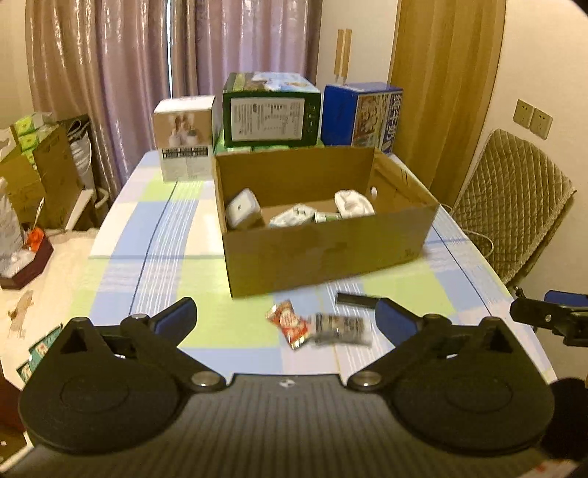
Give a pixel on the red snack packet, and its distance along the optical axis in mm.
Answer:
[289, 324], 348 mm

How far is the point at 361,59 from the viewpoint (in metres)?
0.855

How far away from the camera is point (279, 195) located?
1.818 feet

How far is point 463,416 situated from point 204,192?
2.032 feet

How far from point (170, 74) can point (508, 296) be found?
1687mm

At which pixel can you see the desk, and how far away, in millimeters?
[121,235], 473 millimeters

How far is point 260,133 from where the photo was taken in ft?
1.813

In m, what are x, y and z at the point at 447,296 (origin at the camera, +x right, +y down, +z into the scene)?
(0.278, 0.110, 0.411)

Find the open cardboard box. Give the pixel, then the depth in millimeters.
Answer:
(323, 254), 376 millimeters

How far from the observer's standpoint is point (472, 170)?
0.956 m

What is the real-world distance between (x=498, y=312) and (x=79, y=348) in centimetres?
56.1

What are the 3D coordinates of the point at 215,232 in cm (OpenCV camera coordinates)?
(-13.4, -0.1, 50.3)

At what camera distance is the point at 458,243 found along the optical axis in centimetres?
51.8

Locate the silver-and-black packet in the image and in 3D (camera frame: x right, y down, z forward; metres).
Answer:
(340, 329), at (0.069, 0.125, 0.336)

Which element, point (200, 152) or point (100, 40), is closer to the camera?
point (200, 152)

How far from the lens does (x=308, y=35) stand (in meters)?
1.234

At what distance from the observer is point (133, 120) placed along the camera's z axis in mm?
1367

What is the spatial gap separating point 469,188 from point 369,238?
2.762ft

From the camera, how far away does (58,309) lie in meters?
0.585

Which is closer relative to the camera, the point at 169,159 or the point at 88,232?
the point at 169,159
